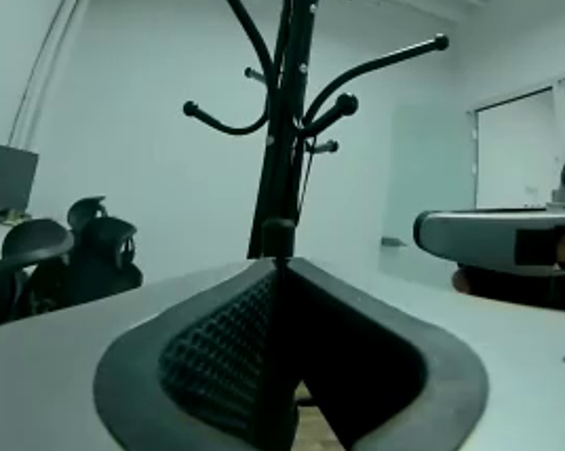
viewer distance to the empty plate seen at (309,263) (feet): not in this picture
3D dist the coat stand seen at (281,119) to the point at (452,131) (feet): 10.7
